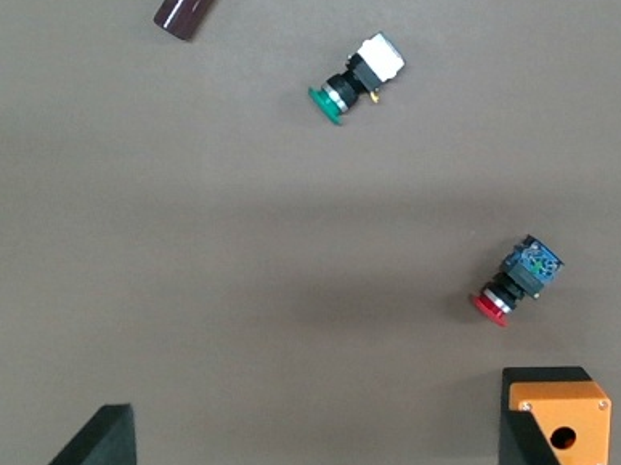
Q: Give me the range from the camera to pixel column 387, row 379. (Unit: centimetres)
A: 58.0
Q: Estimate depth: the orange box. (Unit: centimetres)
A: 50.8
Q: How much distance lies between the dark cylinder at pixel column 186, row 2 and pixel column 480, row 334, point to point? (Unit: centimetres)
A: 38.2
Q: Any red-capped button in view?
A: Yes
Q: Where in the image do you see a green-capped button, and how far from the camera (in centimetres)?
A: column 357, row 80, 50.0 cm
